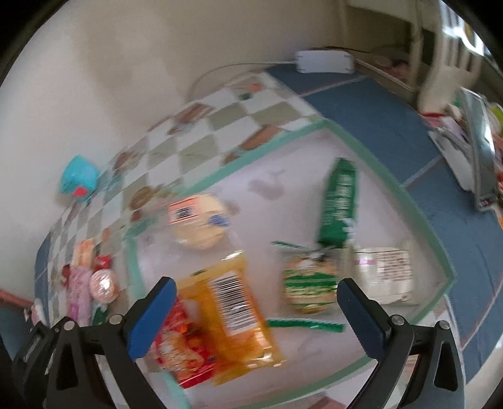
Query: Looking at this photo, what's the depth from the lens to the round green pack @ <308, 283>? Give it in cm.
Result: The depth is 14.3 centimeters.
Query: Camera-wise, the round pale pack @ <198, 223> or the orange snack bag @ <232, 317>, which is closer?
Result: the orange snack bag
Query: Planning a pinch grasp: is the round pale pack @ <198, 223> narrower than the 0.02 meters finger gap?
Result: No.
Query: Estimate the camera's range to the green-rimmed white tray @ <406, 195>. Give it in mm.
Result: Around 141 millimeters.
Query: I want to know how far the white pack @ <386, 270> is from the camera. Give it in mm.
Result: Roughly 131 millimeters.
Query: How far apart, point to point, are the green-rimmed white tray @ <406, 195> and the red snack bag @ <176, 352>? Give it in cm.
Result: Around 25.0 centimeters, point to point.
